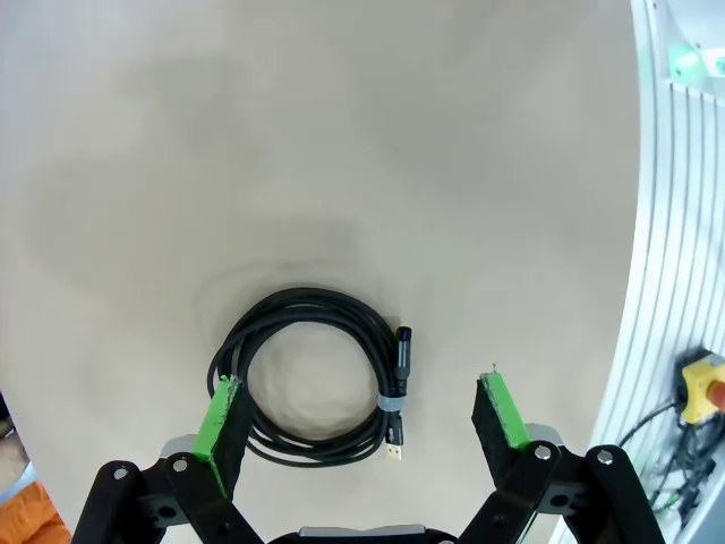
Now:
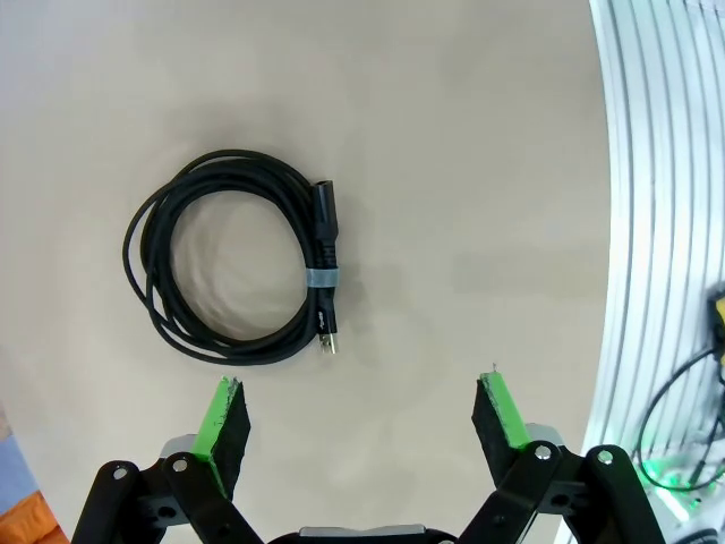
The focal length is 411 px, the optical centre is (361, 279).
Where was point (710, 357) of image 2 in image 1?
[671, 409]
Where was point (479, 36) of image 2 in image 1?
[547, 197]
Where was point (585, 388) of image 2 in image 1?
hidden
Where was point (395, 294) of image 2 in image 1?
[446, 406]
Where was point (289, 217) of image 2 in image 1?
[368, 352]
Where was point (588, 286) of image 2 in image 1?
[591, 394]
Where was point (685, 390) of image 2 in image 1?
[647, 435]
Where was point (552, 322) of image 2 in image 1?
[560, 421]
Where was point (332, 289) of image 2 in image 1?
[401, 411]
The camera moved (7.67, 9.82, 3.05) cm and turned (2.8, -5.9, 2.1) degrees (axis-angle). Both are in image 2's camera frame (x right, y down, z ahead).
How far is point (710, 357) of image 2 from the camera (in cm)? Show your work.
Match in image 1: (671, 409)
Lens distortion: too large to triangulate
Estimated depth ~ 38.5 cm
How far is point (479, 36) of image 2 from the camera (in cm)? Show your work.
Match in image 1: (547, 197)
Lens distortion: too large to triangulate
Estimated depth ~ 21.1 cm
